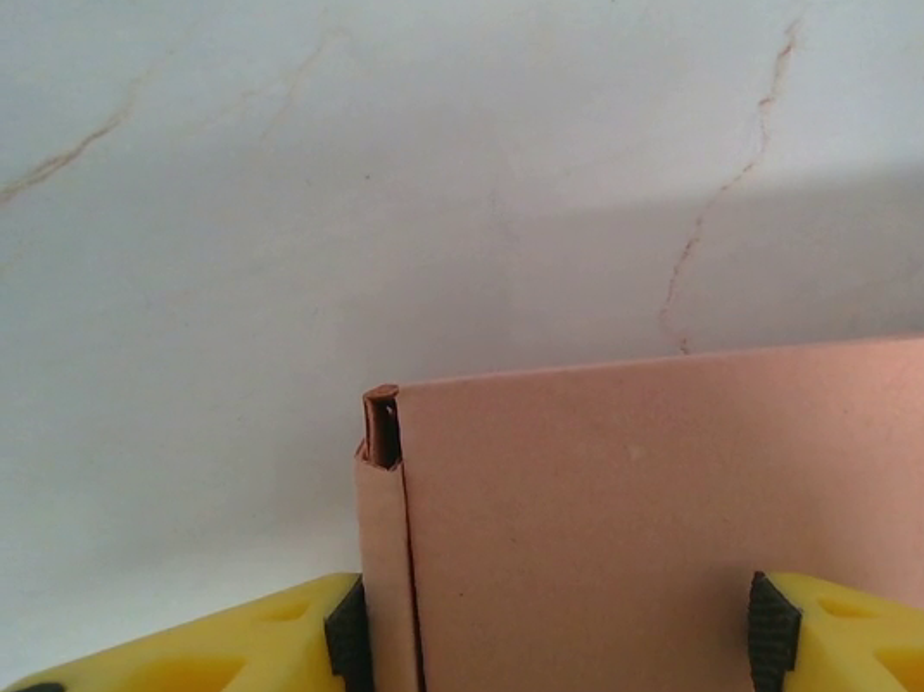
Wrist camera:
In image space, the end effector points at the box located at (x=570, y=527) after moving up.
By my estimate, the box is 8 cm from the camera.
